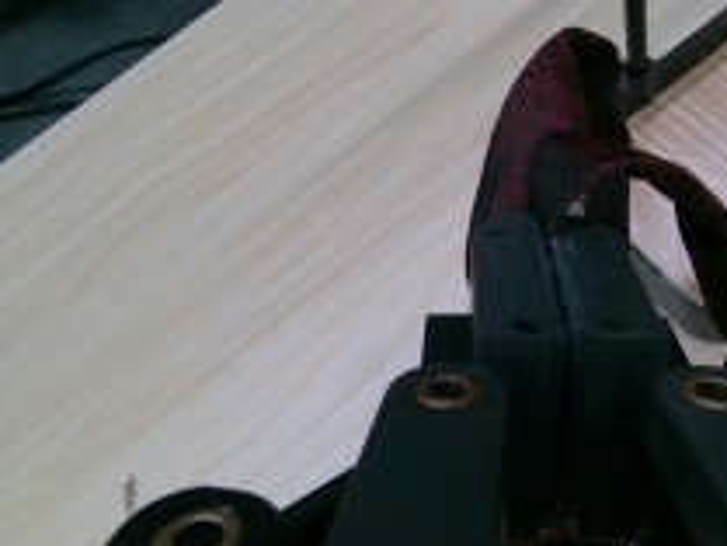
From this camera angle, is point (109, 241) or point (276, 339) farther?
point (109, 241)

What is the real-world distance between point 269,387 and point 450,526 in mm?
265

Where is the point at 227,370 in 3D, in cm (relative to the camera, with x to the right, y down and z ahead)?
(-5.5, 4.1, 33.0)

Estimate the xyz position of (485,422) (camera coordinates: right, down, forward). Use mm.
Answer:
(12, 14, 71)

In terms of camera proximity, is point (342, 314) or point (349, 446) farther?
point (342, 314)

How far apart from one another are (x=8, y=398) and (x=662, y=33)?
0.337m

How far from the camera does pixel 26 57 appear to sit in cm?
165.9

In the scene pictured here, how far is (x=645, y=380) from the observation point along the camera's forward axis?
3.14 inches

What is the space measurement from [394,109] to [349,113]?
0.077ft

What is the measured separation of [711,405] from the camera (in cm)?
7.0

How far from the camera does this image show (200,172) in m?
0.389

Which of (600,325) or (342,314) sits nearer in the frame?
(600,325)

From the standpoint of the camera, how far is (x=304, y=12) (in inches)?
16.36

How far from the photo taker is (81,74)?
5.146 ft

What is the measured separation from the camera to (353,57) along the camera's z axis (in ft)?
1.265

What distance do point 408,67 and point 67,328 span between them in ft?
0.660

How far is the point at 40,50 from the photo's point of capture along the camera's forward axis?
65.17 inches

